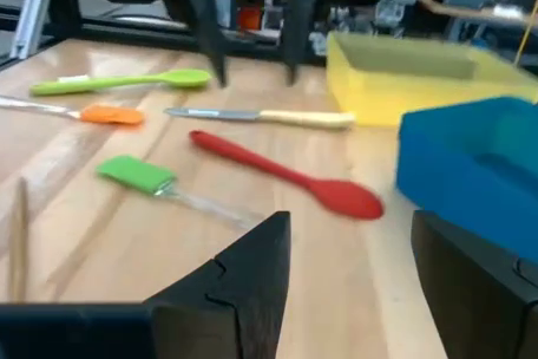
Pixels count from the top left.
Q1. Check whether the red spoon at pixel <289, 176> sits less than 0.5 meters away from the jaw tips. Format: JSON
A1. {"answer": true}

